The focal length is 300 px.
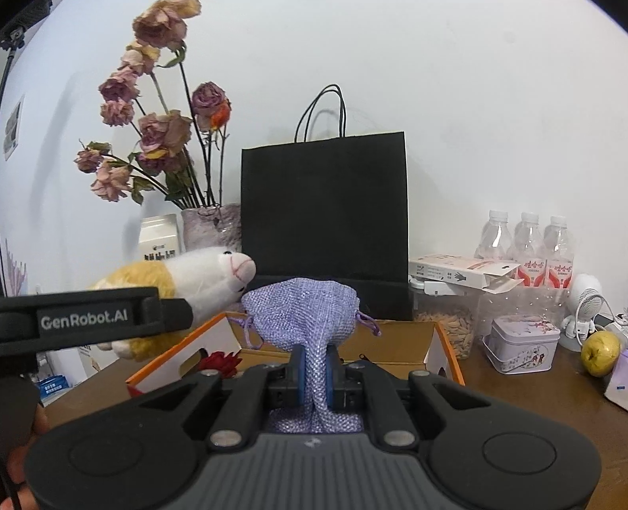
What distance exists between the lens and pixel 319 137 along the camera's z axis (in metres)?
0.497

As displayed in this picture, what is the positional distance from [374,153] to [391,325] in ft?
0.754

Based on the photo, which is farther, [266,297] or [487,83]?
[487,83]

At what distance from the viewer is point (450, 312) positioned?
1.269 feet

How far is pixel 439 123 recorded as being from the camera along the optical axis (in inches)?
17.03

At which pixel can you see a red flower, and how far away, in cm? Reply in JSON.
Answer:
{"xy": [218, 361], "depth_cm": 32.9}

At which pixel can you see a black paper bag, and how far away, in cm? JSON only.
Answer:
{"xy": [325, 222], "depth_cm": 40.6}

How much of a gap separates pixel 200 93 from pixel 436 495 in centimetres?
45.0

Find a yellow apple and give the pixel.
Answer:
(601, 351)

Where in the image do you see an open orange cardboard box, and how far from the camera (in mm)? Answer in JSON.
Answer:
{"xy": [444, 353], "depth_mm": 304}

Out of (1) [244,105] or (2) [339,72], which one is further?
(1) [244,105]

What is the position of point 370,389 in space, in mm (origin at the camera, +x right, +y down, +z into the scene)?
(16, 37, 75)

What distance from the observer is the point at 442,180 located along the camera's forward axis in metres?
0.450

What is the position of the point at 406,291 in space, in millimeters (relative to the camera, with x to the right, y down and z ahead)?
(124, 47, 379)

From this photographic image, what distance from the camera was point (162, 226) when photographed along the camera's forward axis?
0.468 m

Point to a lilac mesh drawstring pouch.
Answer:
[301, 314]

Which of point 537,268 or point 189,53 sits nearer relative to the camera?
point 537,268

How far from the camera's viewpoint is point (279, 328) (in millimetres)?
129

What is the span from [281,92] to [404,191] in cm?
32.5

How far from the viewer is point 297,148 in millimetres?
406

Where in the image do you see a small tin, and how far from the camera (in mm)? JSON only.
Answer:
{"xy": [523, 345], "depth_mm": 317}

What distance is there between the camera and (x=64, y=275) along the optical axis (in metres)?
0.841

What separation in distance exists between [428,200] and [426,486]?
47.9cm
